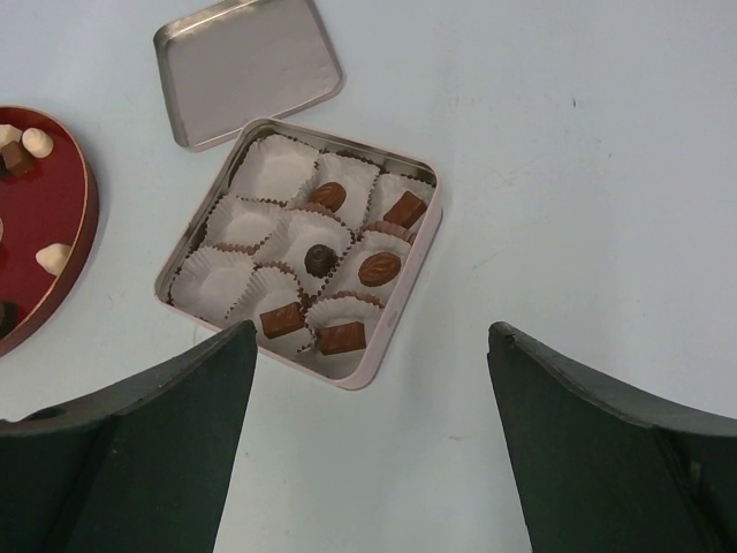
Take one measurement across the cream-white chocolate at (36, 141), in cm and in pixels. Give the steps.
True size ≈ 3.5 cm
Edge pixels: (25, 131), (50, 153)
Size in the image = √((50 − 25)² + (153 − 131)²) = 33 px
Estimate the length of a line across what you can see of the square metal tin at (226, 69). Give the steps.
True size ≈ 18.7 cm
Edge pixels: (164, 95), (324, 30)
Size in the image = √((324 − 164)² + (95 − 30)²) = 173 px
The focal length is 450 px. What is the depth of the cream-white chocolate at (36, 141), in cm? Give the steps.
Depth = focal length × true size / size in the image = 450 × 3.5 / 33 = 47.7 cm
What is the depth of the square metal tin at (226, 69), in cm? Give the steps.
Depth = focal length × true size / size in the image = 450 × 18.7 / 173 = 48.6 cm
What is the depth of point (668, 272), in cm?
34.2
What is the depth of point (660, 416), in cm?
7.2
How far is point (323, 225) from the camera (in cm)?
37.8
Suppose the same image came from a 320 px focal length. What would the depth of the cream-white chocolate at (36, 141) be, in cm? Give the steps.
Depth = focal length × true size / size in the image = 320 × 3.5 / 33 = 33.9 cm
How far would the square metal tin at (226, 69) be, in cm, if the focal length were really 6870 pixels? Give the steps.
Depth = focal length × true size / size in the image = 6870 × 18.7 / 173 = 742.6 cm
